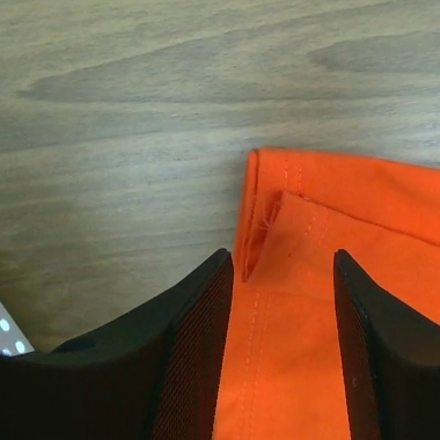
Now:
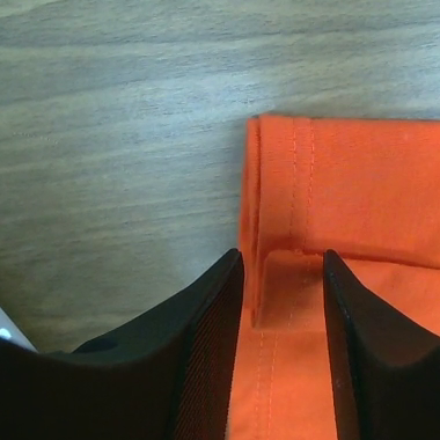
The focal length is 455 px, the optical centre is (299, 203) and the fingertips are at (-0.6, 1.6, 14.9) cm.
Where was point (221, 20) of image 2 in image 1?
[226, 87]
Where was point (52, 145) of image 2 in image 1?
[76, 182]
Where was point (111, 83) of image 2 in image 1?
[132, 133]
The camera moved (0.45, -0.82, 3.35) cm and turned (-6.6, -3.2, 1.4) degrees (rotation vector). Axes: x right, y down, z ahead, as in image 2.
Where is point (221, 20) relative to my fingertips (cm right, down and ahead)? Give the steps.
Same point in image 1: (226, 87)
Lens distortion: small
With the camera's turn undone = (226, 87) rotated by (6.6, 3.2, -1.4) degrees = (246, 32)
Disparity in x = 246 - 221 = 25 px
Pixels from centre = 246 - 299 = -53 px
Depth = (focal length × move right - pixels from centre × move ahead) / disparity = (455 × 0.45 - (-53) × 3.35) / 25 = (204.75 - (-177.55)) / 25 = 382.3 / 25 = 15.3 cm
Right of the camera = (x - centre x) × depth / focal length = (221 - 299) × 15.3 / 455 = -2.6 cm
Down from the camera = (y - centre y) × depth / focal length = (20 - 203) × 15.3 / 455 = -6.2 cm
Offset = (right, down, depth) - fingertips = (-2.6, -6.2, 15.3) - (-0.6, 1.6, 14.9) = (-2.0, -7.8, 0.4) cm
Would closing now pinch that exact spot? no
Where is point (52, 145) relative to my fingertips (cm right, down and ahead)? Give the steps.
Same point in image 1: (76, 182)
Lens distortion: small
With the camera's turn undone = (76, 182) rotated by (6.6, 3.2, -1.4) degrees = (103, 135)
Disparity in x = 103 - 52 = 51 px
Pixels from centre = 103 - 299 = -196 px
Depth = (focal length × move right - pixels from centre × move ahead) / disparity = (455 × 0.45 - (-196) × 3.35) / 51 = (204.75 - (-656.6)) / 51 = 861.35 / 51 = 16.9 cm
Right of the camera = (x - centre x) × depth / focal length = (52 - 299) × 16.9 / 455 = -9.2 cm
Down from the camera = (y - centre y) × depth / focal length = (145 - 203) × 16.9 / 455 = -2.2 cm
Offset = (right, down, depth) - fingertips = (-9.2, -2.2, 16.9) - (-0.6, 1.6, 14.9) = (-8.6, -3.8, 2.0) cm
Would closing now pinch that exact spot? no
